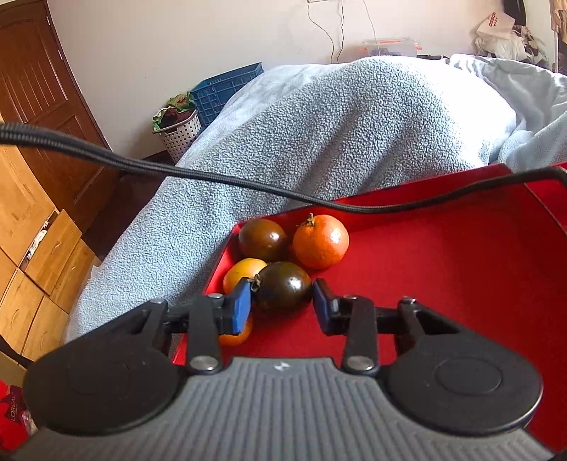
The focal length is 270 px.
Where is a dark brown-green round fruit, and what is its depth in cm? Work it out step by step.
Position in the image: (262, 239)
Endpoints: (239, 234), (287, 245)
Apparent size = √((287 - 239)² + (245 - 234)²) = 49 px
Real size ≈ 4.0 cm
Distance from the camera = focal length · real size / apparent size = 270 · 4.0 / 49 = 22.0 cm
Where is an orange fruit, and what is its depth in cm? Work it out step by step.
Position in the image: (321, 239)
Endpoints: (298, 228), (343, 256)
Apparent size = √((343 - 298)² + (256 - 228)²) = 53 px
Real size ≈ 3.9 cm
Distance from the camera = focal length · real size / apparent size = 270 · 3.9 / 53 = 19.9 cm
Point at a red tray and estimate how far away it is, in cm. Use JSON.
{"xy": [483, 258], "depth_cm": 14.4}
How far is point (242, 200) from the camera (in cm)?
22.6
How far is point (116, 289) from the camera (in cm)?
21.9
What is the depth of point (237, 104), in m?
0.714
